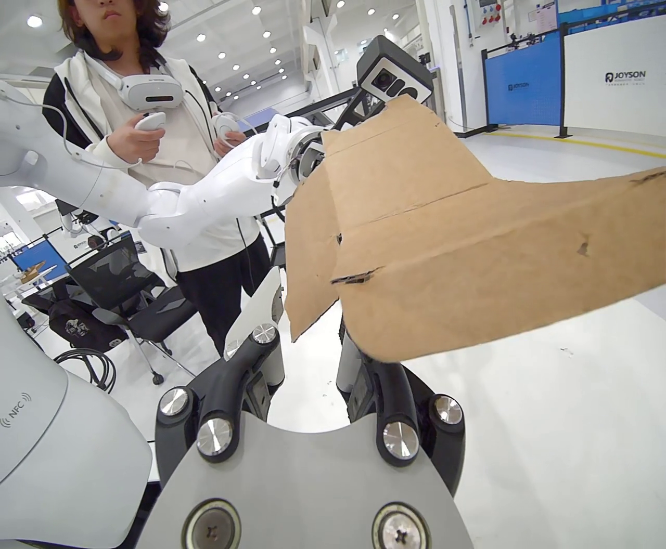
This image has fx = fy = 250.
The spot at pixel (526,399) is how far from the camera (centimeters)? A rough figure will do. 26 centimetres
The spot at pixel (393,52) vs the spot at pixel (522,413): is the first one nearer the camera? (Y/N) Y
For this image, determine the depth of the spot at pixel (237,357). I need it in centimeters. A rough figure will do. 8 centimetres
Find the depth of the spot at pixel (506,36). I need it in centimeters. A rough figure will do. 255 centimetres
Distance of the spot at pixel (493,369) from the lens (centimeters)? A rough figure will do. 30 centimetres
